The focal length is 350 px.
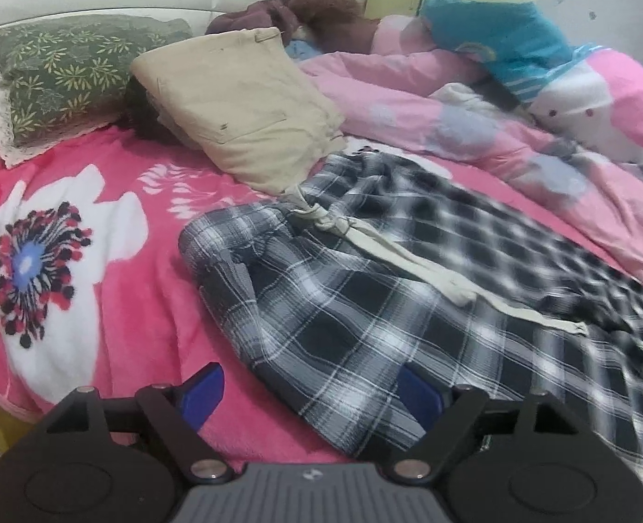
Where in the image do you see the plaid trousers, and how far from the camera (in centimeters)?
(354, 304), 23.3 centimeters

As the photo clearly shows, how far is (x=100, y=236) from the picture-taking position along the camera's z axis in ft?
0.778

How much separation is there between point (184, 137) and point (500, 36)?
780 mm

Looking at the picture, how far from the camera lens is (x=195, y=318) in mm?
187

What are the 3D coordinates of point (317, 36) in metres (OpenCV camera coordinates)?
(-0.008, -0.719, 0.935)

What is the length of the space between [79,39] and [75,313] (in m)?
0.436

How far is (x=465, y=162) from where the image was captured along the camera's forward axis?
677 millimetres

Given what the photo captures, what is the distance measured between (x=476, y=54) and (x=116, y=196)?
2.873 ft

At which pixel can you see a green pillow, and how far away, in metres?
(68, 73), 0.323 metres

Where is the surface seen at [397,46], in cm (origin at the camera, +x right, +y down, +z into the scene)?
(21.6, -61.2, 82.5)

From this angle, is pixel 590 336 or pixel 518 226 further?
pixel 518 226

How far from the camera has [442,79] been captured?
0.777 meters

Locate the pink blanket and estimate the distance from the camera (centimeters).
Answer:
(124, 267), 21.1 centimeters

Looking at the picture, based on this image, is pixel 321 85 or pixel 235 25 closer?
pixel 321 85

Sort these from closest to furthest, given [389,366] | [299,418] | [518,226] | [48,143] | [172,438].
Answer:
[172,438]
[299,418]
[389,366]
[48,143]
[518,226]

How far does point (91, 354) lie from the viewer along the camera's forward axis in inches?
7.03

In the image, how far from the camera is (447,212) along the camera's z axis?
1.371 ft

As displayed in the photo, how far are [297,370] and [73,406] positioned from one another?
123 mm

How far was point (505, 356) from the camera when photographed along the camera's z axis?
227 millimetres

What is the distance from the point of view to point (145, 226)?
259 mm
